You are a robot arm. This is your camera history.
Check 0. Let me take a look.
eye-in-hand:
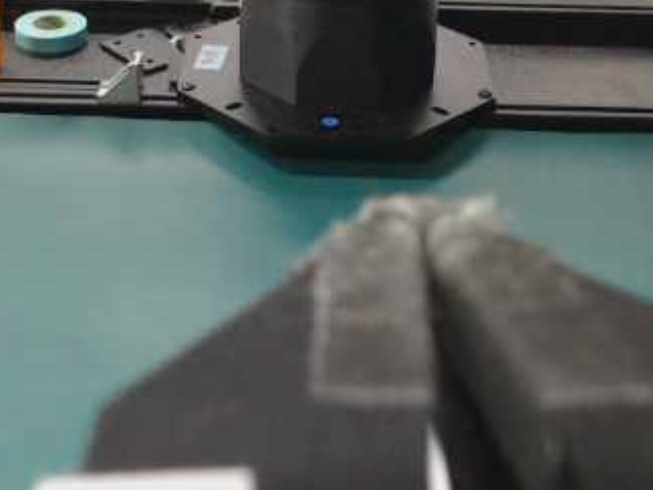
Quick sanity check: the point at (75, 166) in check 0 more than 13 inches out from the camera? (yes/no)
yes
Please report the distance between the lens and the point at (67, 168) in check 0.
29.3 inches
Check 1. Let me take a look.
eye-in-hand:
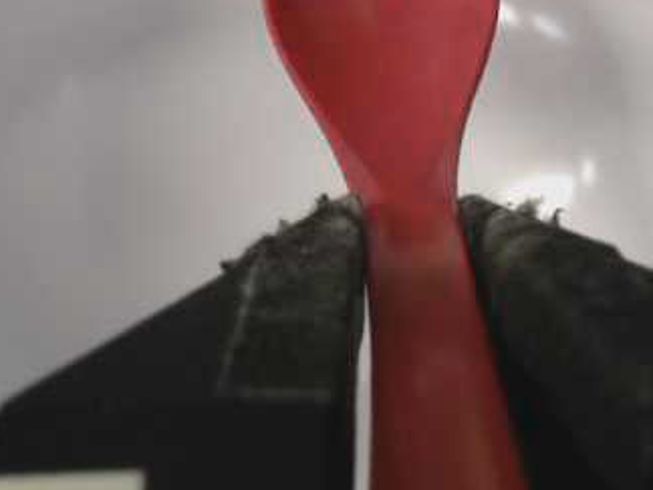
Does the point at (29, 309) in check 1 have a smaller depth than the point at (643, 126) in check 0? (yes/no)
yes
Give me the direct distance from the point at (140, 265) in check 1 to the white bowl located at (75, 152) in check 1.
1.0 inches
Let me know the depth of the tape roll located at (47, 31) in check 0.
35.1 inches
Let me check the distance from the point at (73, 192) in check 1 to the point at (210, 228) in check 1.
1.2 inches
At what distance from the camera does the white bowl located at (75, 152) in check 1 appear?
9.6 inches
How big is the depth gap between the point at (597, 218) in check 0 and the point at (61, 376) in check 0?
5.1 inches
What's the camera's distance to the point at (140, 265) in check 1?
9.9 inches
